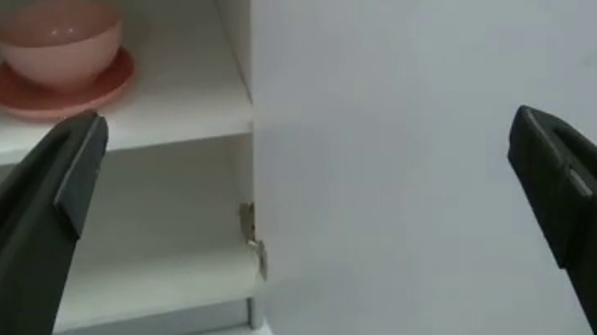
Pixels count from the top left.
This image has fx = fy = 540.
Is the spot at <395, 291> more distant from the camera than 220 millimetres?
Yes.
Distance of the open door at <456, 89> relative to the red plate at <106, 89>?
About 42.7 centimetres.
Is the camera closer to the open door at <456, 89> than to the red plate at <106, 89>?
Yes.
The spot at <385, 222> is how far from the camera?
About 34.6 centimetres.
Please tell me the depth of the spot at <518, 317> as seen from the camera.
About 24.8 centimetres.
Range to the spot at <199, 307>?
About 78.0 centimetres.
